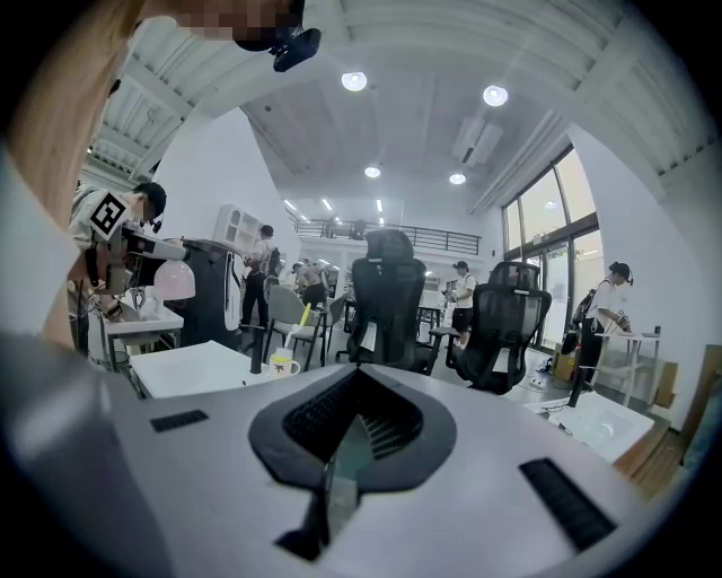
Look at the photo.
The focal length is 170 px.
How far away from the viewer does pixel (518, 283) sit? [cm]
74.3 cm

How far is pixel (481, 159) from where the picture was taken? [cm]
325.5 cm

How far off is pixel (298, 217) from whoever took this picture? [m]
6.416 m

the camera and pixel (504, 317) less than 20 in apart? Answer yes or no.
No

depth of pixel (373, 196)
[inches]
218.5 in

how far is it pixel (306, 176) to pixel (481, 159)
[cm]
583.3 cm

